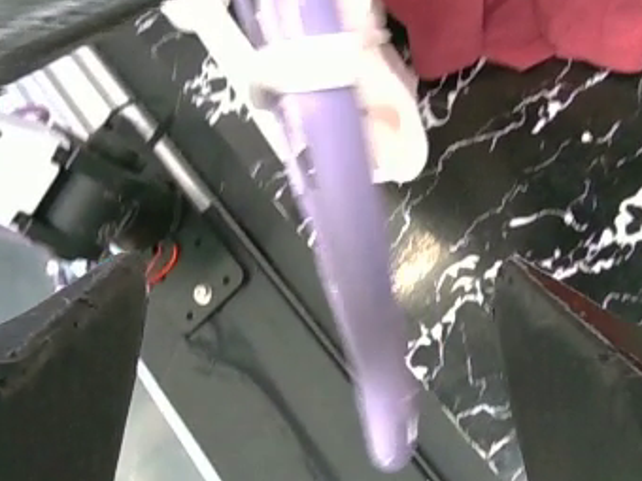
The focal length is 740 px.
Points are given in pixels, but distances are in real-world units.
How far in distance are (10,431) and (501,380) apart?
438mm

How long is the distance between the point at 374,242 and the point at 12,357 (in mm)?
63

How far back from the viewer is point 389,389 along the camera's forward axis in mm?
161

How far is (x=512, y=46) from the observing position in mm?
519

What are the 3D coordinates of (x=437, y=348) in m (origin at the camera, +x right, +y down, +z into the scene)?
(0.079, 0.073, 0.513)

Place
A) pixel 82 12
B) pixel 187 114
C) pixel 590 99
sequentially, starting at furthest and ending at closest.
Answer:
pixel 187 114
pixel 590 99
pixel 82 12

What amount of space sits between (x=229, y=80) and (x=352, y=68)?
0.509 m

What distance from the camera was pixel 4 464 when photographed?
90 mm

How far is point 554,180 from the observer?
505 millimetres

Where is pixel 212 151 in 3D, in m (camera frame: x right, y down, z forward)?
(-0.089, -0.073, 0.603)

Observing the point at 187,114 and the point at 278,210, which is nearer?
the point at 278,210

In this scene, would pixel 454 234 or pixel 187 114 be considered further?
pixel 187 114

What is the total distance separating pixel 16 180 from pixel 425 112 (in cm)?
28.7

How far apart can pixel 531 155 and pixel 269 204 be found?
0.657 feet

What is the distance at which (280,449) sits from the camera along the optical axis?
0.534 metres

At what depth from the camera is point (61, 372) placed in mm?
108

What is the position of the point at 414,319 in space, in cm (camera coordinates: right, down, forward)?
(6.5, 5.4, 52.1)

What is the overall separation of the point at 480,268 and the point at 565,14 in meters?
0.182

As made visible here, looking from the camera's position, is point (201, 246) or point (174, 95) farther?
point (174, 95)

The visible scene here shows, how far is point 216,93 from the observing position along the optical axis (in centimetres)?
61.2

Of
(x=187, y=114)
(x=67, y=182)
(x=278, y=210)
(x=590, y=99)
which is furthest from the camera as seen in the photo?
(x=187, y=114)

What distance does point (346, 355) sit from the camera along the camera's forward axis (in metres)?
0.533

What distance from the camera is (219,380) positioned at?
1.836 ft
